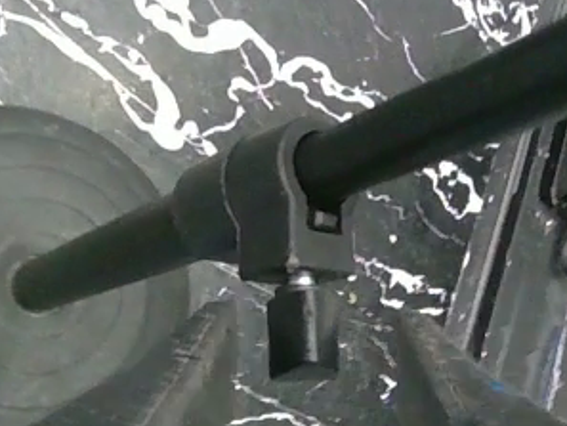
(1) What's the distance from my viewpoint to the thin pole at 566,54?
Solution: It's roughly 90 mm from the lens.
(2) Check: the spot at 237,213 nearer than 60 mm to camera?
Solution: No
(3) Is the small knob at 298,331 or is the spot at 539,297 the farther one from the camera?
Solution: The more distant is the spot at 539,297.
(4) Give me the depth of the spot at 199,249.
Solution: I'd say 139 mm.
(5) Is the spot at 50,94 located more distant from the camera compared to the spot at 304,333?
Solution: Yes
